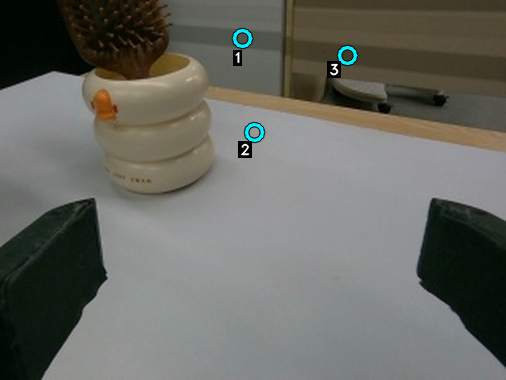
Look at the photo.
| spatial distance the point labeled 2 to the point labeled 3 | 114.1 centimeters |
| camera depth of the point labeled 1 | 149.6 centimeters |
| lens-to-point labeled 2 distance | 39.3 centimeters |
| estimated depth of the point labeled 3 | 137.2 centimeters |
